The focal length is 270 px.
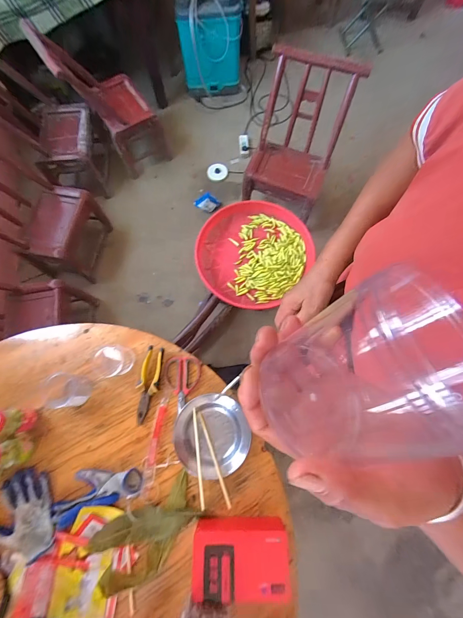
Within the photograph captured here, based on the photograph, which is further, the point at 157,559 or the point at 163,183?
the point at 163,183

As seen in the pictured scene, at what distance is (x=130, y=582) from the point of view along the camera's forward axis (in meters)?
0.596

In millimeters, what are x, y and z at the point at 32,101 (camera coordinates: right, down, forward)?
(-982, -1023, 1334)

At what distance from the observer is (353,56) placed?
5.778 ft

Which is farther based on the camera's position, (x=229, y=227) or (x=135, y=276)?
(x=135, y=276)

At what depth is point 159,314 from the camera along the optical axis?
1436mm

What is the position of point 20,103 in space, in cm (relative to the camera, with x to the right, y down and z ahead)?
(-101.3, -98.6, 130.0)

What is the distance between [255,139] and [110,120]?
79.6 cm

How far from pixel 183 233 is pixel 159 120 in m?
0.592

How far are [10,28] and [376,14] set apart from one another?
6.448ft

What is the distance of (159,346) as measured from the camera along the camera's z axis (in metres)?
0.763

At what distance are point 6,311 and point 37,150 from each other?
0.770 meters

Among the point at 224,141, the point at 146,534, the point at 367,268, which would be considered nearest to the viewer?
the point at 367,268

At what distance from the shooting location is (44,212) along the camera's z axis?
126.5 cm

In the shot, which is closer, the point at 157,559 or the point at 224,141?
the point at 157,559

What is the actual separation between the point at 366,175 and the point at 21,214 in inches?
73.84

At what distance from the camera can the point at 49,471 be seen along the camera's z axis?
2.225 feet

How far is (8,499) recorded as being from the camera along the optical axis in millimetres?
648

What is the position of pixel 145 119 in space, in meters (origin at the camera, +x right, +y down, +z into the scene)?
(-0.427, -0.938, 1.338)

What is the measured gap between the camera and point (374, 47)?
5.959 ft

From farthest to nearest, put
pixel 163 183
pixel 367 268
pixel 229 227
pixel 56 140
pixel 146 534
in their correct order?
pixel 163 183 → pixel 56 140 → pixel 229 227 → pixel 146 534 → pixel 367 268

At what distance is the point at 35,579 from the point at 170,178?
170.6 cm

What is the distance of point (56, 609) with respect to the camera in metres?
0.598
